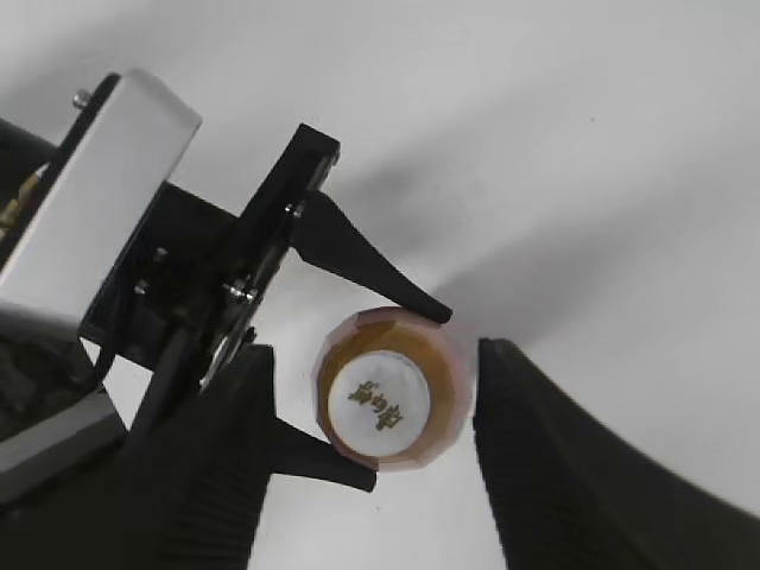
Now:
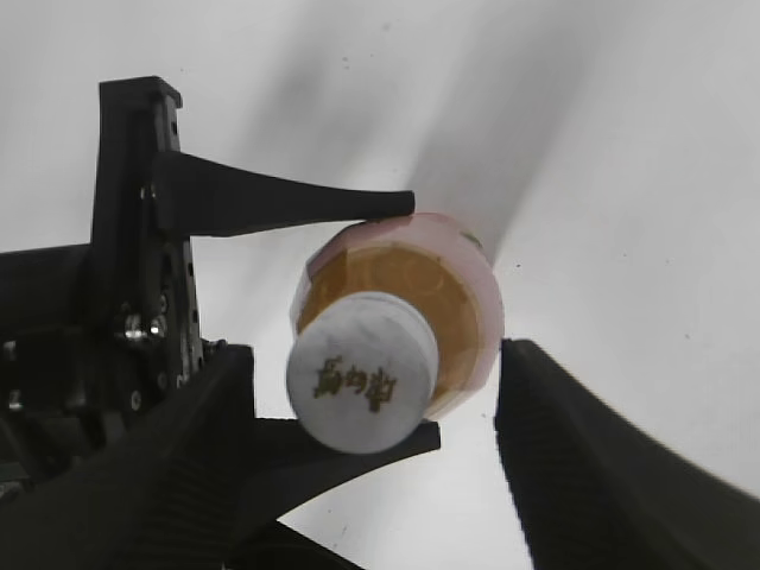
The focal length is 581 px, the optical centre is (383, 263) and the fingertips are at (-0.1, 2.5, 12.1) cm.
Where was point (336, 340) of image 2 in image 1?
[382, 373]
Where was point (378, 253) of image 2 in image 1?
[413, 336]
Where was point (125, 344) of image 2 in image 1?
[223, 295]
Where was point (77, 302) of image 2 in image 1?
[212, 249]
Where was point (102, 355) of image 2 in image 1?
[208, 293]
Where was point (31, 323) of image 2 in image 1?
[178, 244]
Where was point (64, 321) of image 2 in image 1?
[202, 256]
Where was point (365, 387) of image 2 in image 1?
[381, 411]
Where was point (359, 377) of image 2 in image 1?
[381, 402]
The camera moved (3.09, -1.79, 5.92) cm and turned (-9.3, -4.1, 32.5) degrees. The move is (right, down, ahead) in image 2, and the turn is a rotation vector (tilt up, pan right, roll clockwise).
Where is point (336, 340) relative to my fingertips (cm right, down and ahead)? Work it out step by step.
In image 1: (382, 373)
Lens distortion: small
With the camera's turn undone = (382, 373) rotated by (9.3, 4.1, -32.5) degrees = (454, 255)
Shift in x = 454 - 336 = 118 px
Pixels from centre = 454 - 383 = 71 px
Depth = (focal length × move right - pixels from centre × move ahead) / shift = (581 × 3.09 - 71 × 5.92) / 118 = (1795.29 - 420.32) / 118 = 1374.97 / 118 = 11.7 cm
Right of the camera = (x - centre x) × depth / focal length = (336 - 383) × 11.7 / 581 = -0.9 cm
Down from the camera = (y - centre y) × depth / focal length = (340 - 263) × 11.7 / 581 = 1.6 cm
Offset = (right, down, depth) - fingertips = (-0.9, 1.6, 11.7) - (-0.1, 2.5, 12.1) = (-0.8, -0.9, -0.4) cm
Would closing now pinch that exact spot? maybe
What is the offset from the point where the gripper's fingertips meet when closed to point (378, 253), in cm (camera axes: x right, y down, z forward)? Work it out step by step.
In image 1: (413, 336)
Lens distortion: small
With the camera's turn undone = (413, 336) rotated by (9.3, 4.1, -32.5) degrees = (461, 207)
Shift in x = 461 - 378 = 83 px
Pixels from centre = 461 - 383 = 78 px
Depth = (focal length × move right - pixels from centre × move ahead) / shift = (581 × 3.09 - 78 × 5.92) / 83 = (1795.29 - 461.76) / 83 = 1333.53 / 83 = 16.1 cm
Right of the camera = (x - centre x) × depth / focal length = (378 - 383) × 16.1 / 581 = -0.1 cm
Down from the camera = (y - centre y) × depth / focal length = (253 - 263) × 16.1 / 581 = -0.3 cm
Offset = (right, down, depth) - fingertips = (-0.1, -0.3, 16.1) - (-0.1, 2.5, 12.1) = (0.0, -2.8, 4.0) cm
Would closing now pinch that exact spot? no
